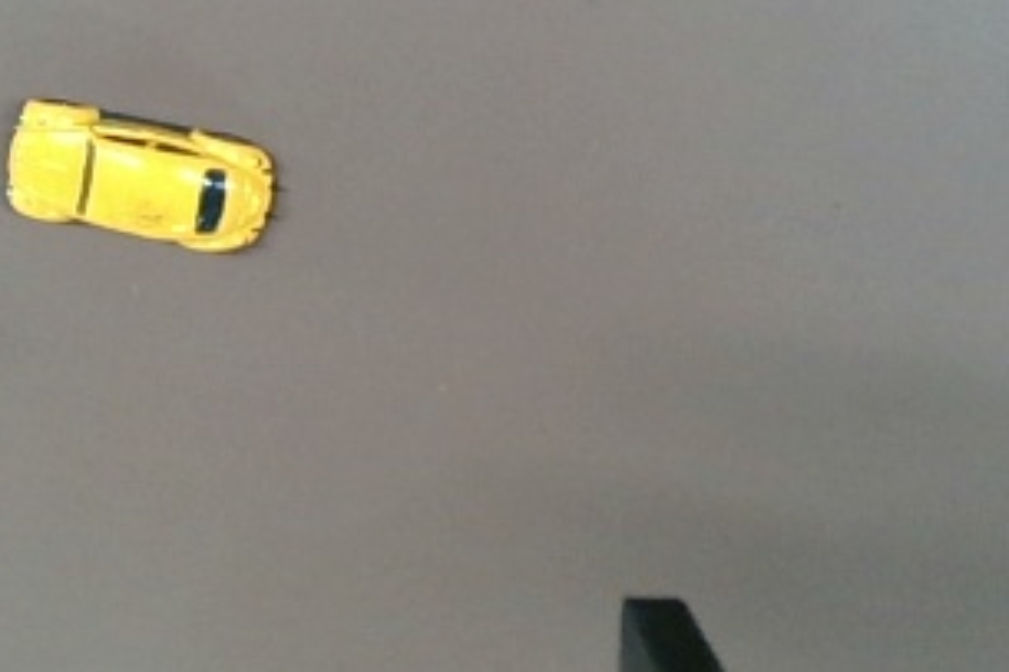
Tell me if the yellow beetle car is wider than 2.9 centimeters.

yes

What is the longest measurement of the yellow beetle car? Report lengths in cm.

about 10.3 centimeters

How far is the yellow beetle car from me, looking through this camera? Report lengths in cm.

about 49.3 centimeters

